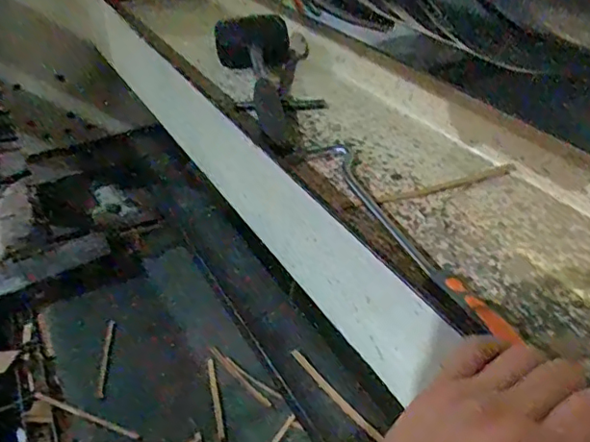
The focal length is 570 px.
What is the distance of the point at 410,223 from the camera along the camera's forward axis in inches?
18.81

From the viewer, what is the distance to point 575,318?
1.229 ft

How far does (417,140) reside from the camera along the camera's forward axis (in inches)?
23.46

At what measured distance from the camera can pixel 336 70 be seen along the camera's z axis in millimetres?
802

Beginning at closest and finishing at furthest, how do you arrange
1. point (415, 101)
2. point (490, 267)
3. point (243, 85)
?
point (490, 267) → point (415, 101) → point (243, 85)

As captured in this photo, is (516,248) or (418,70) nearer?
(516,248)

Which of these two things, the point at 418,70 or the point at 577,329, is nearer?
the point at 577,329

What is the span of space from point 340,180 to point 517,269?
187 millimetres

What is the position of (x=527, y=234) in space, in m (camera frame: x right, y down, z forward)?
(0.187, 0.011, 0.453)

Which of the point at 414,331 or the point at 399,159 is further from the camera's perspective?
the point at 399,159

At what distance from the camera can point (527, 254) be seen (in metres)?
0.433

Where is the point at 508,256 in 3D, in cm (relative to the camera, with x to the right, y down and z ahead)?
(16.3, 2.7, 43.1)

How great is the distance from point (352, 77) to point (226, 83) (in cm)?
17.2

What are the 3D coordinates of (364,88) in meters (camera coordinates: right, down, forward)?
(0.091, -0.172, 0.744)

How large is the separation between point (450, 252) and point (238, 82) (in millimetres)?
422

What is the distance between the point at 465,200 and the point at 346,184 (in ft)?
0.354

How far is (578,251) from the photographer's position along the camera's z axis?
432 millimetres

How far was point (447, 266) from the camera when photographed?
422mm

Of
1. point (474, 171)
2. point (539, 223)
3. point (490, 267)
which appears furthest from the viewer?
point (474, 171)

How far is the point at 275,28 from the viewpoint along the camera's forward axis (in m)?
0.767

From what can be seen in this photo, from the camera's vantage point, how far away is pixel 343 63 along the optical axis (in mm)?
816

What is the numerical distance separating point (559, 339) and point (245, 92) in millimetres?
518

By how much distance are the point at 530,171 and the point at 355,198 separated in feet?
0.524
